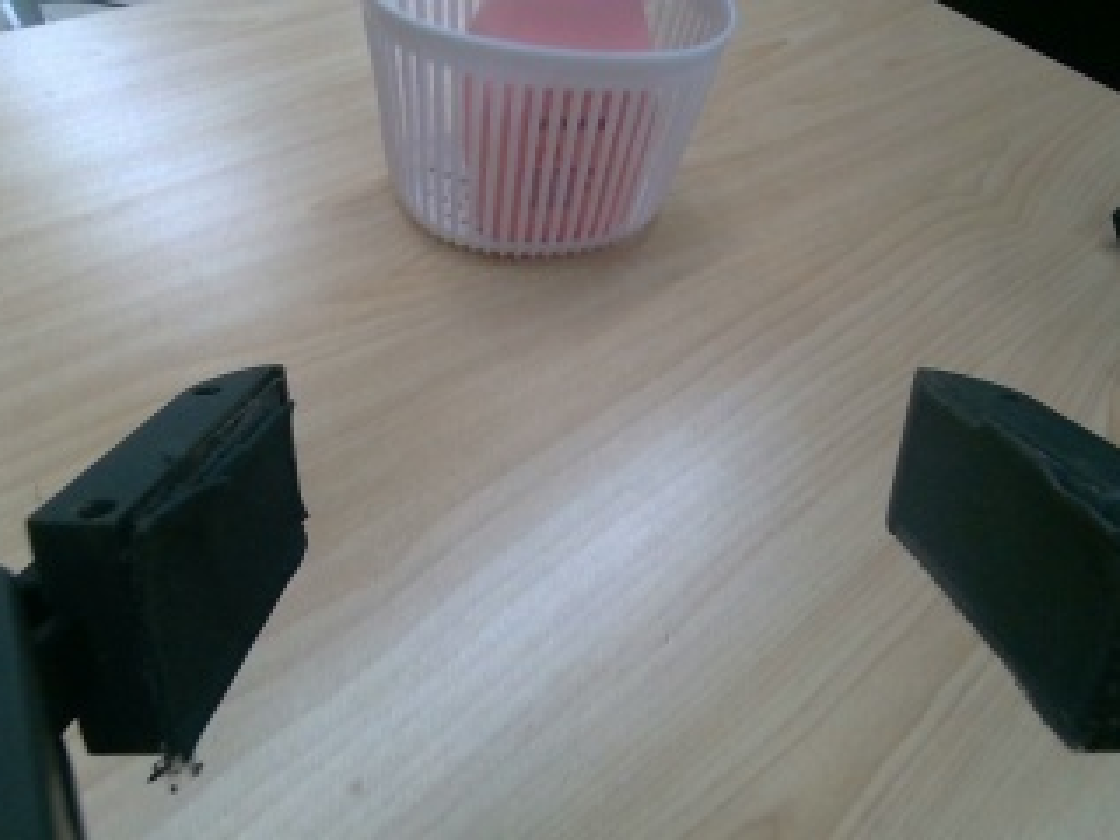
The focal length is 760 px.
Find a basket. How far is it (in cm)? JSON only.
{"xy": [544, 106], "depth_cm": 26.4}
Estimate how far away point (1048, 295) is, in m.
0.354
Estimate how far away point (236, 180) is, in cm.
34.1
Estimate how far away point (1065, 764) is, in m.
0.222
